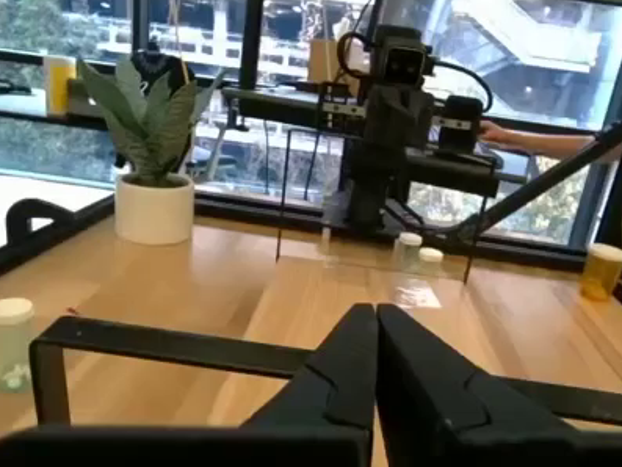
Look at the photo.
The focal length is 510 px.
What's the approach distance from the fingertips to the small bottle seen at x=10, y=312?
20.3 cm

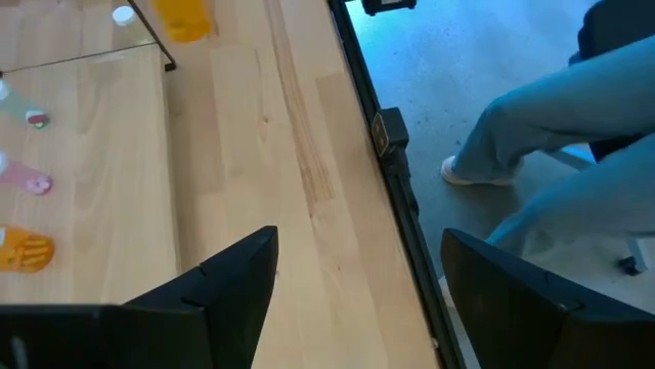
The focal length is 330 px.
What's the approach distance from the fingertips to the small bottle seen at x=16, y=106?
27.3 cm

